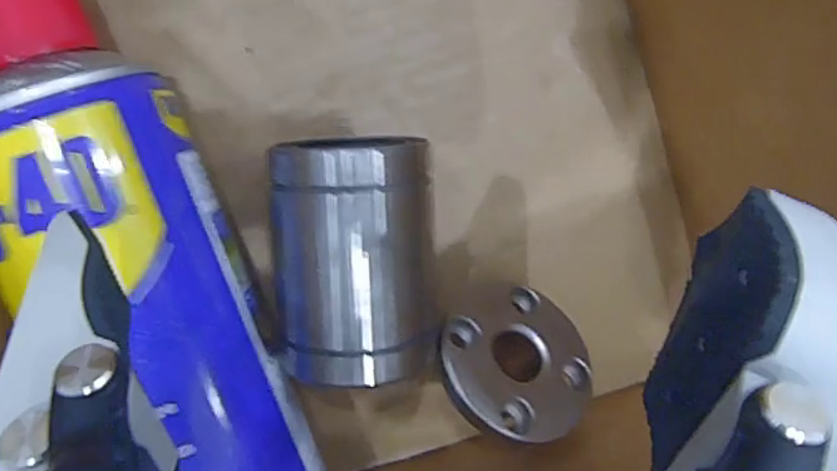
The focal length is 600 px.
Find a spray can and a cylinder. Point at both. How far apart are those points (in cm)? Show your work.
Spray can: at (57, 127), depth ≈ 14.7 cm
Cylinder: at (353, 206), depth ≈ 16.6 cm
Offset across the image ≈ 7.4 cm
Depth offset = 16.6 - 14.7 = 1.9 cm
Distance = sqrt(offset across the image^2 + depth offset^2) = sqrt(7.4^2 + 1.9^2) = 7.6 cm
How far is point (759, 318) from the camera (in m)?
0.079
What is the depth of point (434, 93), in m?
0.209
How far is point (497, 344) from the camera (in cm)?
20.2
